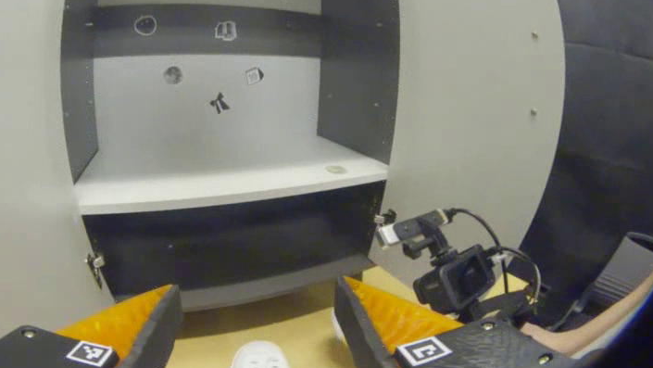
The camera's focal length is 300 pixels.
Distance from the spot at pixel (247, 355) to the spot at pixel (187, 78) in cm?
59.0 cm
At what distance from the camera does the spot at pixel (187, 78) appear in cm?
48.7 cm
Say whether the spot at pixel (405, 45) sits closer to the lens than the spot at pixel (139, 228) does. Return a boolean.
True
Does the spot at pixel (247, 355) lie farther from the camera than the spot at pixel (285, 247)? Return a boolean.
False
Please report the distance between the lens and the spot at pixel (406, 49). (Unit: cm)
42.9 cm
